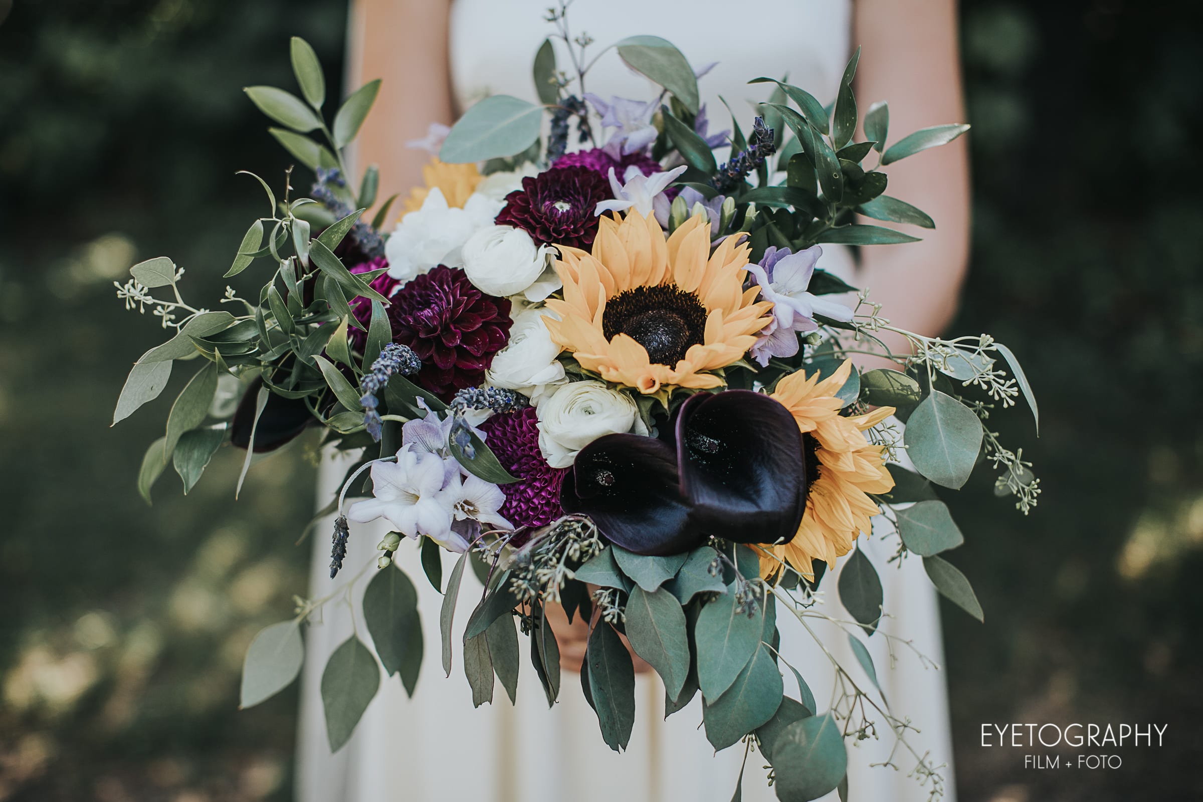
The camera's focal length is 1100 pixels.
Relative to the camera, the green leaf at 611,685 sits at a depth of 52.3 cm.
Relative to the camera, the spot at 770,420 sits at a depth of 50.6 cm.
Relative to the camera, the lavender freesia flower at 789,301 sits at a depth of 53.7 cm.
Relative to the camera, the large sunflower at 657,305 sits at a depth of 56.0 cm.
Relative to the camera, the deep burgundy dahlia at 449,329 sits at a depth of 55.8 cm.
